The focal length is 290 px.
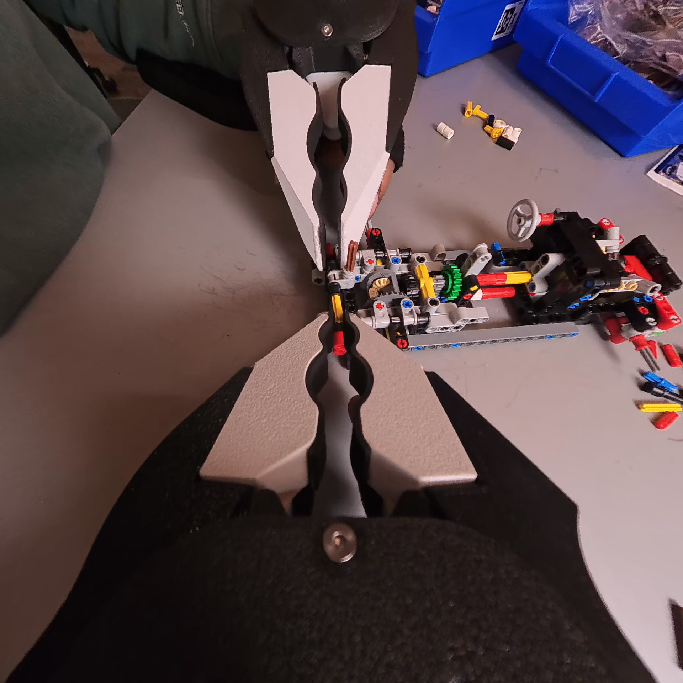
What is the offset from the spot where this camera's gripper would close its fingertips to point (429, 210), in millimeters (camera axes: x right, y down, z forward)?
(73, -94, 86)

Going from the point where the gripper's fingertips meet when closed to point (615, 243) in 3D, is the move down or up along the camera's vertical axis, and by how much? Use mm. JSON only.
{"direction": "up", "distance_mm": 46}

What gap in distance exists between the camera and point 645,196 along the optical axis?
264 mm

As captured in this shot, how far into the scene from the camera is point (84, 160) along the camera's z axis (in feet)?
0.732

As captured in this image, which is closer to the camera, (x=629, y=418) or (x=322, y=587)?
(x=322, y=587)

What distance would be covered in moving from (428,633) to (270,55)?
221 mm

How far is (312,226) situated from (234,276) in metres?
0.074

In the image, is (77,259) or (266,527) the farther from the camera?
(77,259)

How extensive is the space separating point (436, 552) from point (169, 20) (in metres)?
0.388

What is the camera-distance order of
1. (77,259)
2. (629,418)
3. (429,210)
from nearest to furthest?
(629,418)
(77,259)
(429,210)

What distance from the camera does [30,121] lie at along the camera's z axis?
7.40 inches

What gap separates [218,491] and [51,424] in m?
0.155

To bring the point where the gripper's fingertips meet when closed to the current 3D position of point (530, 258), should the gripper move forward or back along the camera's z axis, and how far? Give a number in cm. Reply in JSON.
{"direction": "forward", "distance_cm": 4.1}

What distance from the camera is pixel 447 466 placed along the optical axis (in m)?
0.066

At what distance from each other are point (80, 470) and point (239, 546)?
5.84 inches

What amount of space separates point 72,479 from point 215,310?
111mm

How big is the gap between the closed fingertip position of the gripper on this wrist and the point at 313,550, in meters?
0.116

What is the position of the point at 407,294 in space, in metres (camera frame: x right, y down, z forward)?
(0.039, -0.028, 0.172)

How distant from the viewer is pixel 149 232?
210 millimetres

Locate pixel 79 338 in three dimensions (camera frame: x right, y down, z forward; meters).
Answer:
(-0.157, -0.002, 0.171)

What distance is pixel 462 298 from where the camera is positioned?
0.174 meters

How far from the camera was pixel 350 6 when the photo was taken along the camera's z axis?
0.455ft

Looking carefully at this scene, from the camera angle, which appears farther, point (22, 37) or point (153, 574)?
point (22, 37)

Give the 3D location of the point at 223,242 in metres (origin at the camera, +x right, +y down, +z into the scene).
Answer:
(-0.086, -0.073, 0.211)

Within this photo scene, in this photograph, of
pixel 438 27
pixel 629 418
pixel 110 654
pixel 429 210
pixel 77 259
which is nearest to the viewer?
pixel 110 654

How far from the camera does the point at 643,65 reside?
29.5cm

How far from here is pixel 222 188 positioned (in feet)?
0.769
